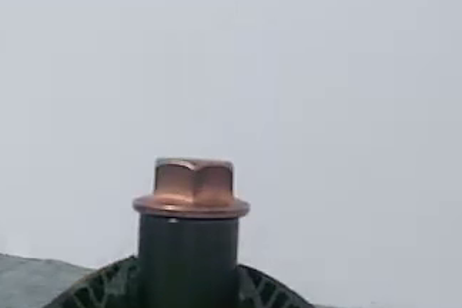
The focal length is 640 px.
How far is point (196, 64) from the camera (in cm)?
43.6
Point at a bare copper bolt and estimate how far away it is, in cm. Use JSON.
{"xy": [193, 187], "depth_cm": 11.3}
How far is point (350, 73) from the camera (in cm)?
40.9
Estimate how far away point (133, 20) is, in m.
0.439
